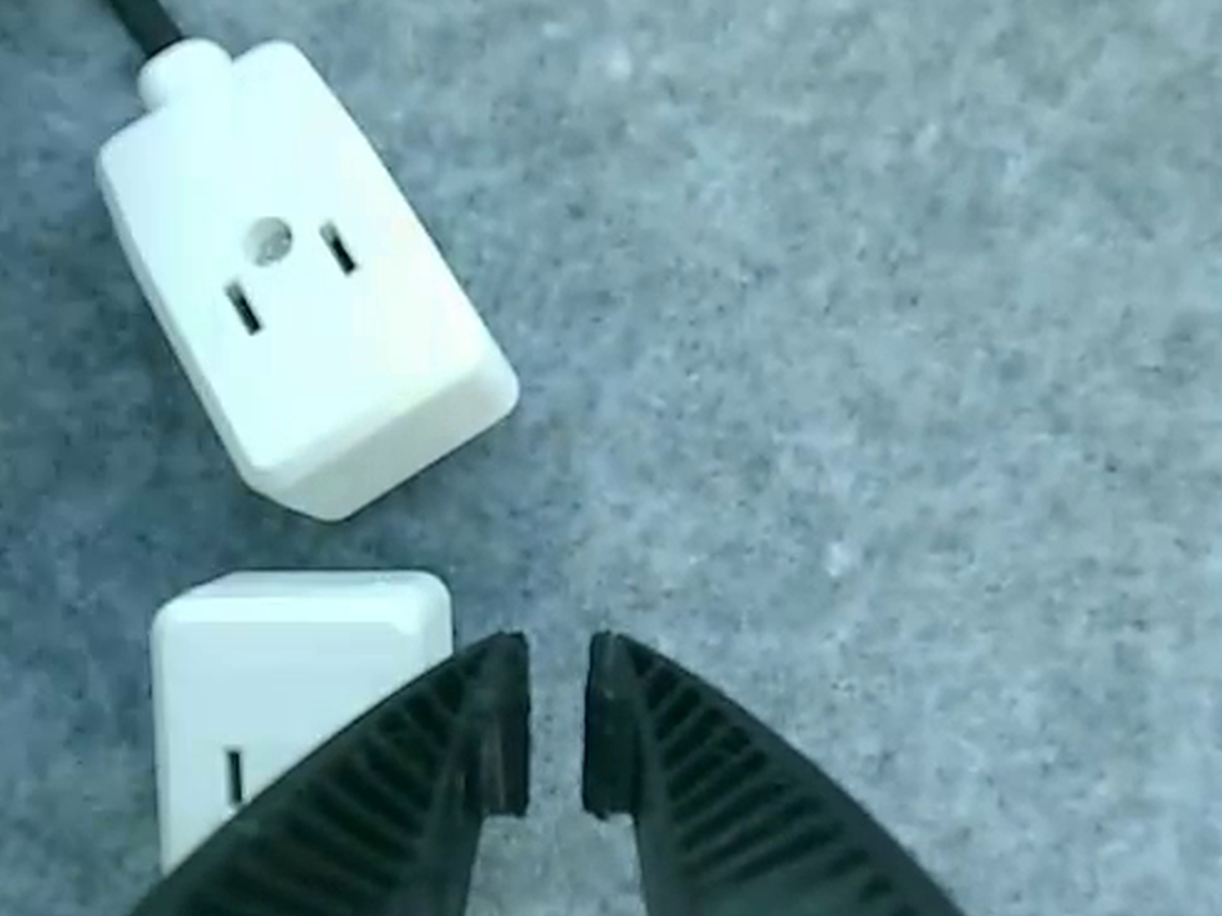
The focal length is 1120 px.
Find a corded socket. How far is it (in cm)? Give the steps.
Location: (332, 344)
Endpoints: (152, 62), (410, 476)
Size in the image = √((410 − 152)² + (476 − 62)²) = 488 px
Actual size ≈ 5.9 cm
Depth = focal length × actual size ÷ size in the image = 1120 × 5.9 ÷ 488 = 13.5 cm
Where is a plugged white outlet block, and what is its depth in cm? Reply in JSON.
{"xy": [272, 660], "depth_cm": 12.3}
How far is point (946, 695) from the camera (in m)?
0.14
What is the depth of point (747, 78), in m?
0.15
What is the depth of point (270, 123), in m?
0.13
